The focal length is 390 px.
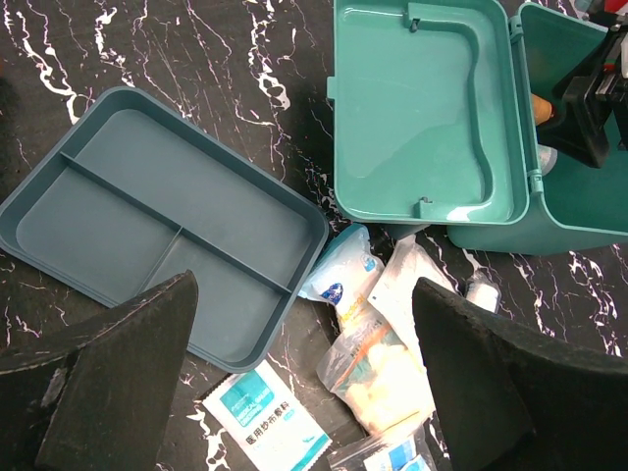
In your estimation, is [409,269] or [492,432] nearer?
[492,432]

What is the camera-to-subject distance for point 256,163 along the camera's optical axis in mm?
360

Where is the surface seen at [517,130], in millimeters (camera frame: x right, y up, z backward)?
(175, 89, -316)

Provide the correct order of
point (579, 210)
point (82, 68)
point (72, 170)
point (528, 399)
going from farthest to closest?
point (579, 210)
point (82, 68)
point (72, 170)
point (528, 399)

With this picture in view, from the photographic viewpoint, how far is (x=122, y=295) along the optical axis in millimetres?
297

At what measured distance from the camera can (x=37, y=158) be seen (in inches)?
11.76

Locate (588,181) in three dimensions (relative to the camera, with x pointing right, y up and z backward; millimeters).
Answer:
(310, 63, -418)

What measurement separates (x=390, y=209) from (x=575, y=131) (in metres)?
0.188

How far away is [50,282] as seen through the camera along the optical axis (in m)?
0.284

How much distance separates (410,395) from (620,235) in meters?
0.236

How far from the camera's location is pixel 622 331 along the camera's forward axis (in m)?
0.482

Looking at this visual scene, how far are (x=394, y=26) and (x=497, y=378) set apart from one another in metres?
0.353

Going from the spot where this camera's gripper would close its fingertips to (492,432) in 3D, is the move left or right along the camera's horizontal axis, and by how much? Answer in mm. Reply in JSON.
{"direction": "right", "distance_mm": 43}

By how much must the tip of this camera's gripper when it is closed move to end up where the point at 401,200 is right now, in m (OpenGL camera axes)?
(0.079, 0.049, -0.162)

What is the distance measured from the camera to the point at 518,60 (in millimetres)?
335

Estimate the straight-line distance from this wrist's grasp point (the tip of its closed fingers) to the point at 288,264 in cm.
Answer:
19.9

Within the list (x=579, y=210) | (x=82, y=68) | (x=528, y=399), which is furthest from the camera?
(x=579, y=210)

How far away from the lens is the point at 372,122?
1.063ft

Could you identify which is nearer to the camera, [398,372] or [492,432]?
[492,432]

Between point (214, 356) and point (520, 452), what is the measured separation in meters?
0.256

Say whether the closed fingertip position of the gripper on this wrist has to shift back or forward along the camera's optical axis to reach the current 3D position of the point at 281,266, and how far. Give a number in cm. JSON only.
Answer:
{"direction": "forward", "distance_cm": 19.6}

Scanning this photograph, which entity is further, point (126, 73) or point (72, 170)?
point (126, 73)

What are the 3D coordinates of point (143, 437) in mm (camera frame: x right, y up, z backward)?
(-45, -55, -104)

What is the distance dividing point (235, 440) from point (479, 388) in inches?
10.40

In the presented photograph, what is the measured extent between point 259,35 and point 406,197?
0.230 m

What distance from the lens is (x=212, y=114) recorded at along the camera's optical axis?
356mm

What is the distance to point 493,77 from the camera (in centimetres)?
34.0
